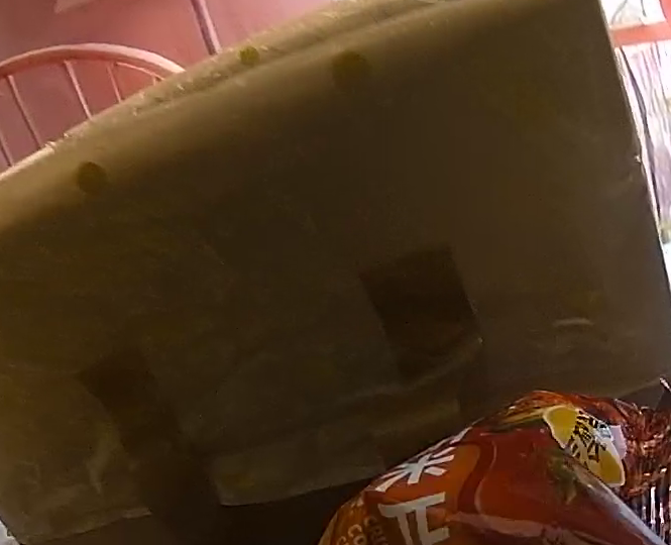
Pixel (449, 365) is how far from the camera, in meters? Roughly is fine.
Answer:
0.23 m
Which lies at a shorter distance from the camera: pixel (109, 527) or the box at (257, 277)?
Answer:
the box at (257, 277)
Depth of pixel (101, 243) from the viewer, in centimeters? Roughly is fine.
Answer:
23 cm
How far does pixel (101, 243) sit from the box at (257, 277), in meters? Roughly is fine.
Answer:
0.05 m
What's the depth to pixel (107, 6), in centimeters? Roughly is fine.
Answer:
60 cm
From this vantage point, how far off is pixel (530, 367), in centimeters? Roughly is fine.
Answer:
23 cm
